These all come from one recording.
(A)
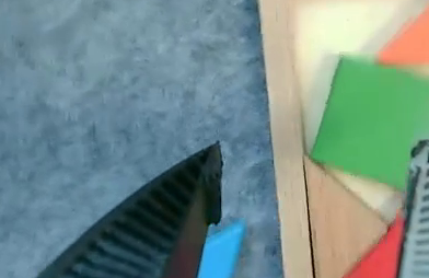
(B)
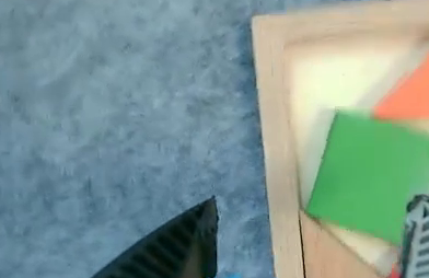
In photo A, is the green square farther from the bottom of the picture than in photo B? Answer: yes
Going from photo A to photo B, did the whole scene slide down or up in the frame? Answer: down
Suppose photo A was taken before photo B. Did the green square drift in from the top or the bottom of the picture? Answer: the top
